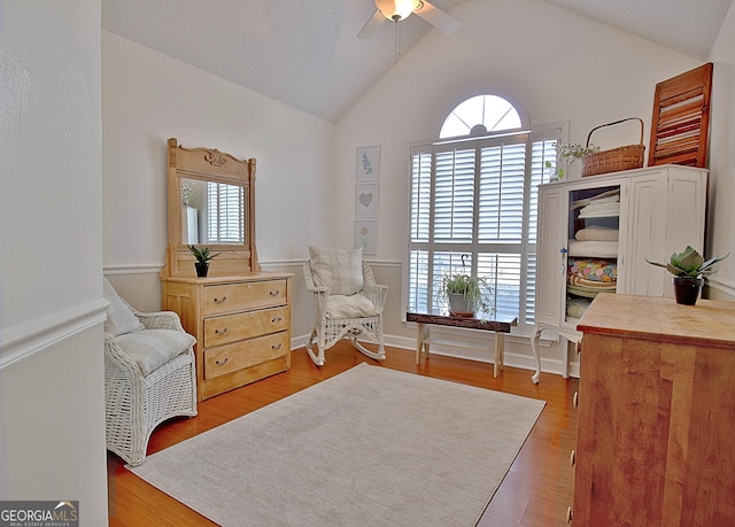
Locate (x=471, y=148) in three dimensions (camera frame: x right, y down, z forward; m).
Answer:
(1.00, -1.11, 3.88)

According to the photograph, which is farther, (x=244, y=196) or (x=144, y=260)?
(x=244, y=196)

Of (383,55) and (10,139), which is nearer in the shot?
(10,139)

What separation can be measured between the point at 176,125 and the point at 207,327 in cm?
161

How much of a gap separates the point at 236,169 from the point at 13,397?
9.84 ft

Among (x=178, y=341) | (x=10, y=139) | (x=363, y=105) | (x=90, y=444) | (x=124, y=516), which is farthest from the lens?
(x=363, y=105)

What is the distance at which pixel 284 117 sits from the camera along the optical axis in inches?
161

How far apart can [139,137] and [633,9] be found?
11.7 feet

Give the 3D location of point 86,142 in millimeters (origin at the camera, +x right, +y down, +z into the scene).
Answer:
(-844, -363, 1207)

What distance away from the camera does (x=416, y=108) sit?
4195 mm

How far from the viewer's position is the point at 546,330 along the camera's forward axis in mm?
3461

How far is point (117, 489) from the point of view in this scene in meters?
1.79

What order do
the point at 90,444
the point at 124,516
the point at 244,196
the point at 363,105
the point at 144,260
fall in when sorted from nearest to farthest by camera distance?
the point at 90,444
the point at 124,516
the point at 144,260
the point at 244,196
the point at 363,105

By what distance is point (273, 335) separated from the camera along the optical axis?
3354 millimetres

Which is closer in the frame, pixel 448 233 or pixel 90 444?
pixel 90 444

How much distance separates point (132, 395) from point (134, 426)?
15cm

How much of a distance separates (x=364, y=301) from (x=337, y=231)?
1177 millimetres

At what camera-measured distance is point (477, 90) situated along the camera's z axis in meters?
3.84

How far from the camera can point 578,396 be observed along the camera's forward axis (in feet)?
3.76

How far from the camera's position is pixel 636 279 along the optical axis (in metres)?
2.61

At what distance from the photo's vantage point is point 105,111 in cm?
266

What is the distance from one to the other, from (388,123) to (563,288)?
98.1 inches

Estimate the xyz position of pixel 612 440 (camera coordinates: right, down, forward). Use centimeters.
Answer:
(64, 46, 105)
